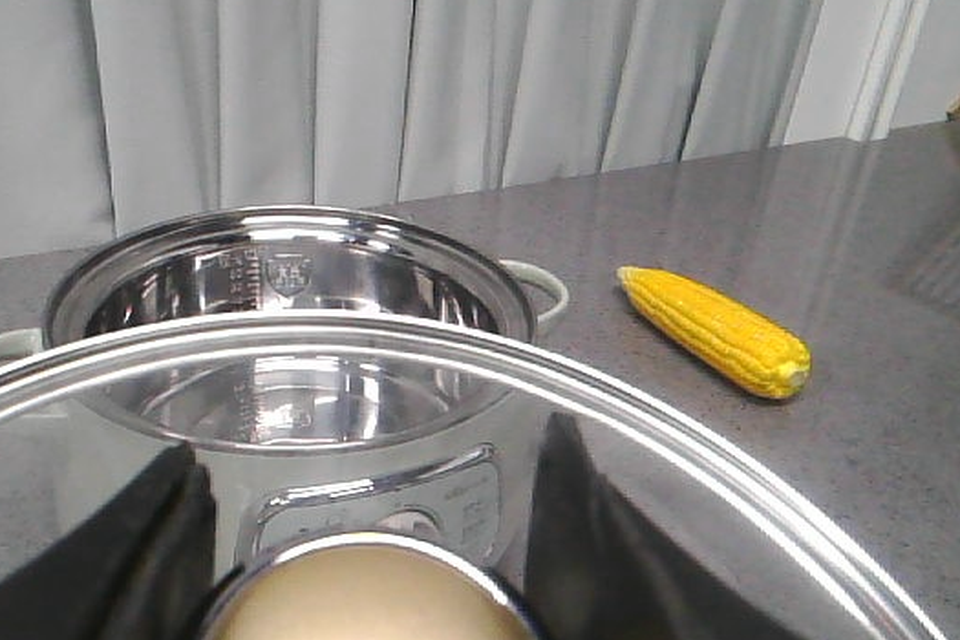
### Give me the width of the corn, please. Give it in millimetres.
around 49mm

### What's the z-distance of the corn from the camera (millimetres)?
around 640mm

